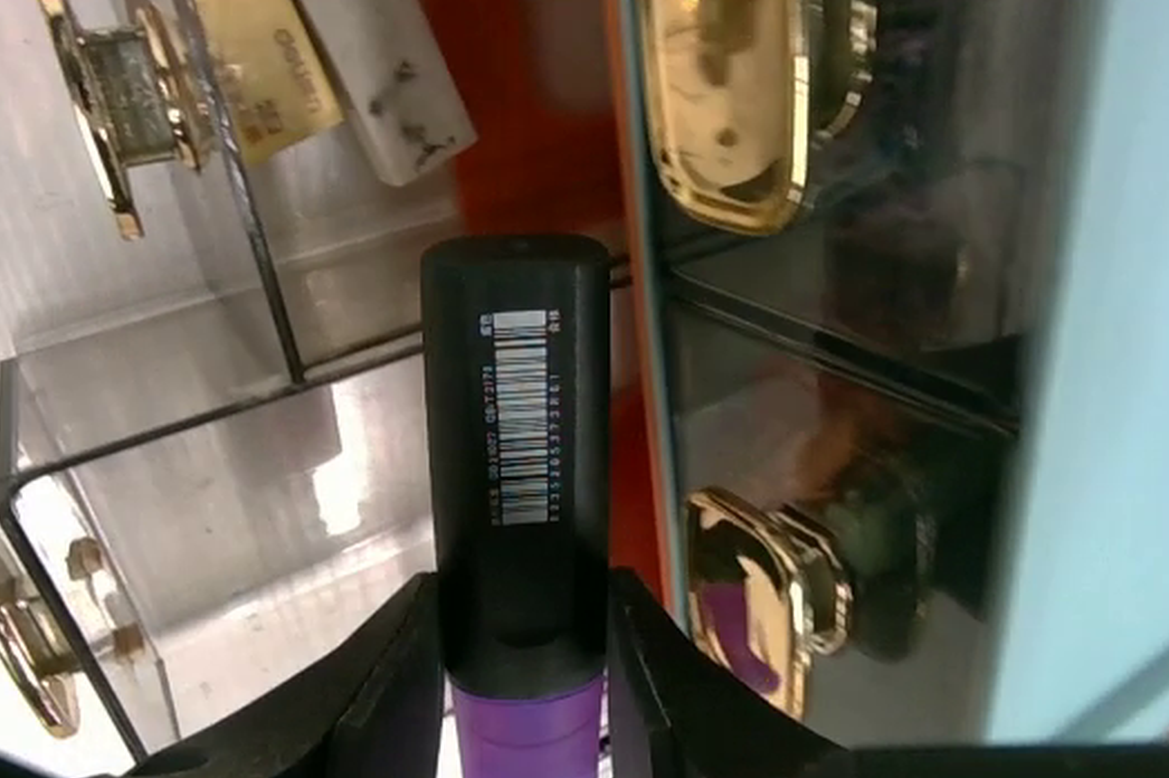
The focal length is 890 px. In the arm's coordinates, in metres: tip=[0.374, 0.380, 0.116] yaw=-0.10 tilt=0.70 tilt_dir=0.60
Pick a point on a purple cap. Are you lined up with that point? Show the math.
Purple cap: pixel (528, 750)
Where the gripper would land, going straight down: (527, 587)
Gap right in the image ~ -0.010 m
Gap up in the image ~ -0.017 m
Image right, in the arm's axes = (cos(yaw), sin(yaw)) = (cos(-0.10), sin(-0.10)) = (0.995, -0.100)
Image up, in the arm's axes = (-sin(yaw), cos(yaw)) = (0.100, 0.995)
Move = gap right * image right + gap up * image up = -0.010 * (0.995, -0.100) + (-0.017) * (0.100, 0.995) = (-0.012, -0.016) m
Target = tip + move = (0.374, 0.380) + (-0.012, -0.016) = (0.362, 0.364) m
Length of the move = sqrt((-0.012)**2 + (-0.016)**2) = 0.02000 m
Lined up (within 0.02 m)? 0.02000 >= 0.02, so no
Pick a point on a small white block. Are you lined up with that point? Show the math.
Small white block: pixel (378, 54)
Where the gripper would land, going straight down: (527, 587)
Gap right in the image ~ 0.007 m, ignoring height (the point only appears left of the landing spot because of the viewpoint)
Gap up in the image ~ 0.082 m
Image right, in the arm's axes = (cos(yaw), sin(yaw)) = (cos(-0.10), sin(-0.10)) = (0.995, -0.100)
Image up, in the arm's axes = (-sin(yaw), cos(yaw)) = (0.100, 0.995)
Move = gap right * image right + gap up * image up = 0.007 * (0.995, -0.100) + 0.082 * (0.100, 0.995) = (0.015, 0.081) m
Target = tip + move = (0.374, 0.380) + (0.015, 0.081) = (0.389, 0.461) m
Length of the move = sqrt(0.015**2 + 0.081**2) = 0.082 m
Lined up (within 0.02 m)? 0.082 >= 0.02, so no
